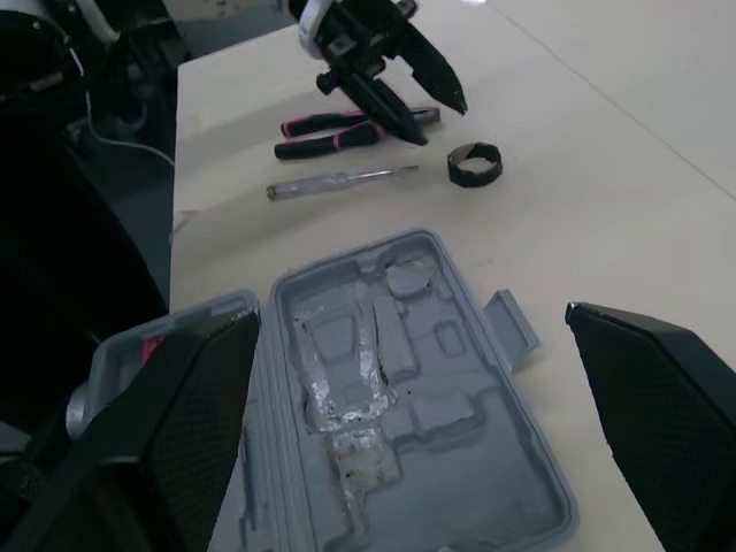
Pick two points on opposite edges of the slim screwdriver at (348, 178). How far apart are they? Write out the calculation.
Actual size ~ 14.3 cm
Edges: (266, 193), (418, 167)
Apparent size = sqrt((418 - 266)**2 + (193 - 167)**2) = 154 px
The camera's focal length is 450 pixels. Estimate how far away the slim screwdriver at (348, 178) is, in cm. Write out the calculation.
Depth = focal length * actual size / apparent size = 450 * 14.3 / 154 = 41.8 cm
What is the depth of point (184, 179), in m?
0.50
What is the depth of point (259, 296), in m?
0.36
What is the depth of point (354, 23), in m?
0.31
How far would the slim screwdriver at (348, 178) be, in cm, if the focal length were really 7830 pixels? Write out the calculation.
Depth = focal length * actual size / apparent size = 7830 * 14.3 / 154 = 727.1 cm
